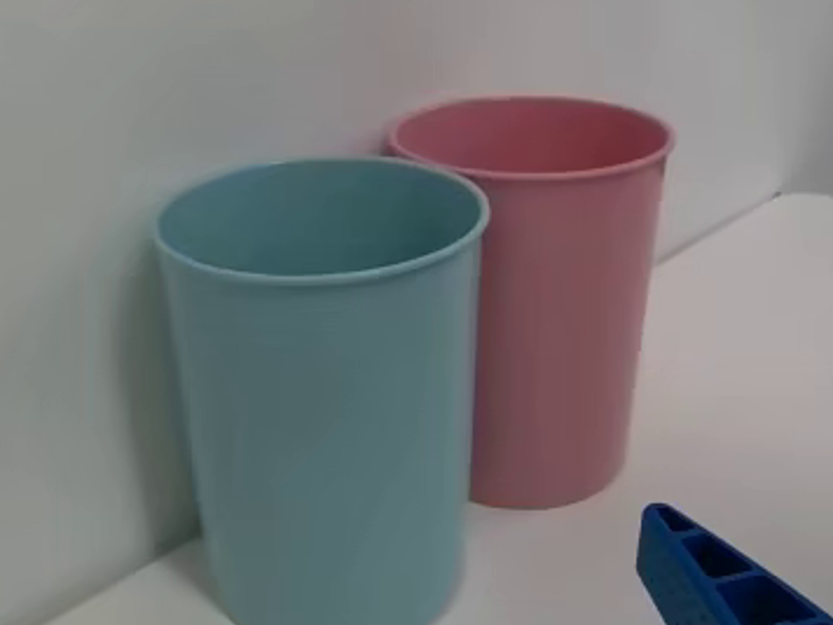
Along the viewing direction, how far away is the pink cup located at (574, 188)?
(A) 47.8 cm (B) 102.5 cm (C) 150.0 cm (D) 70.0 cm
A

